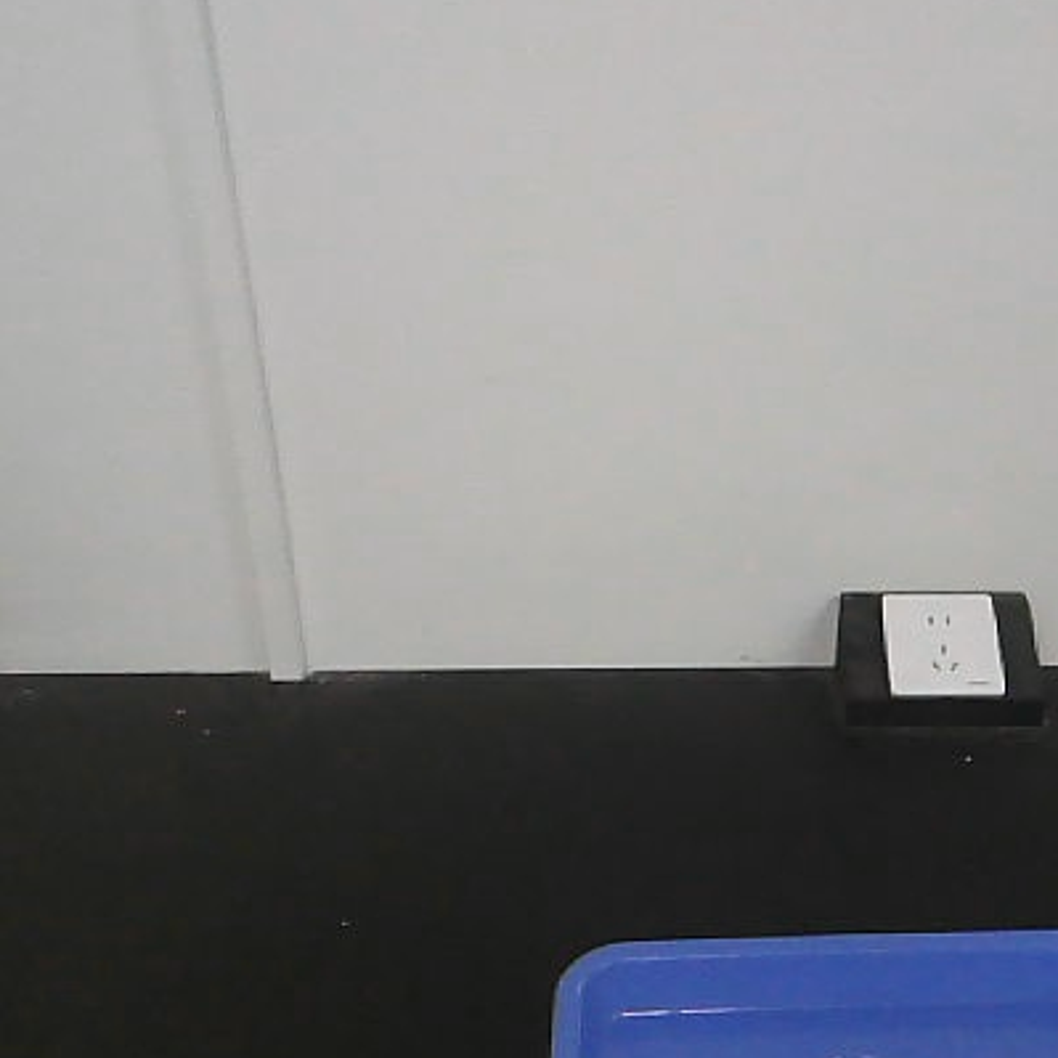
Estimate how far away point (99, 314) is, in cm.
93.3
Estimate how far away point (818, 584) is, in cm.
102.3
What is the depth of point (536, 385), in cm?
95.1
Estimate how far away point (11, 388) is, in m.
0.948
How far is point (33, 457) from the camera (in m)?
0.978
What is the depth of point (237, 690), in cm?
104.1
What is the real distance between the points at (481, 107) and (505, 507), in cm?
28.8
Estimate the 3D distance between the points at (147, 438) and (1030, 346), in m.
0.655
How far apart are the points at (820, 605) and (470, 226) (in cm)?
38.9
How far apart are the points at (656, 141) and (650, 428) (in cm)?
20.3
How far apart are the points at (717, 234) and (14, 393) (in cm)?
52.5
